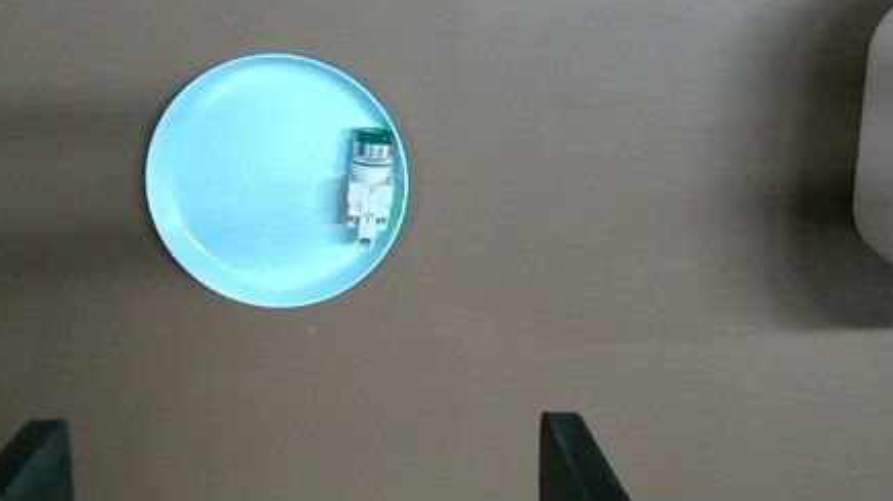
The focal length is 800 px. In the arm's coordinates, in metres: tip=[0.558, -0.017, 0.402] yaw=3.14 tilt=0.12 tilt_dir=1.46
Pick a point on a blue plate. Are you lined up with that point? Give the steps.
Blue plate: at (245, 175)
Going straight down, the gripper lands at: (352, 101)
Gap right in the picture ~ -0.078 m
Gap up in the picture ~ -0.053 m
Picture right, in the arm's axes = (cos(yaw), sin(yaw)) = (cos(3.14), sin(3.14)) = (-1.000, 0.002)
Picture up, in the arm's axes = (-sin(yaw), cos(yaw)) = (-0.002, -1.000)
Move = gap right * picture right + gap up * picture up = -0.078 * (-1.000, 0.002) + (-0.053) * (-0.002, -1.000) = (0.078, 0.053) m
Target = tip + move = (0.558, -0.017) + (0.078, 0.053) = (0.636, 0.036) m
Length of the move = sqrt(0.078**2 + 0.053**2) = 0.094 m
Lined up (within 0.02 m)? 0.094 >= 0.02, so no
